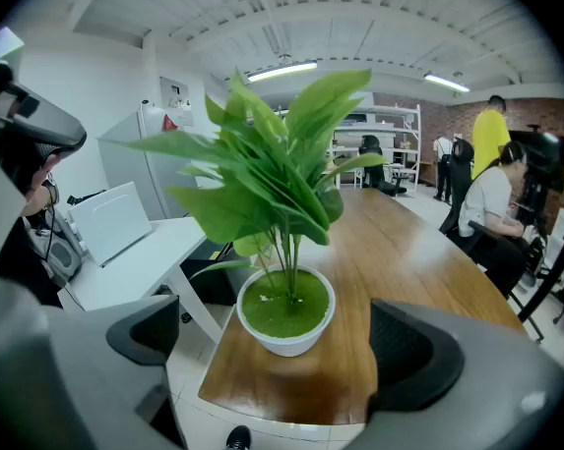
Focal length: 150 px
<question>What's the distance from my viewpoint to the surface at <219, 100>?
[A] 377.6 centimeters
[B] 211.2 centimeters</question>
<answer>B</answer>
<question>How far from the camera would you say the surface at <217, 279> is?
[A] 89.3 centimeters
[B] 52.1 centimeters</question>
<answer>A</answer>
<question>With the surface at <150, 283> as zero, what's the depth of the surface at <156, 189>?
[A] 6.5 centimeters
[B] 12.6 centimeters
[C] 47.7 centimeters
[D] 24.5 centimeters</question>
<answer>C</answer>
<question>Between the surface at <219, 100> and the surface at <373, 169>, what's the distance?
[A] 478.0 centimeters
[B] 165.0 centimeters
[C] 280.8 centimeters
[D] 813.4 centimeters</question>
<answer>C</answer>
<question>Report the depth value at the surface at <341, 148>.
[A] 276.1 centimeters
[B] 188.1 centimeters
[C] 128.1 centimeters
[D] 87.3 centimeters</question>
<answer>A</answer>
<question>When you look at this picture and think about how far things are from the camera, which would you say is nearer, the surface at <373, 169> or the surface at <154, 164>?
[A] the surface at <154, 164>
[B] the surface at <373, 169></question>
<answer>A</answer>
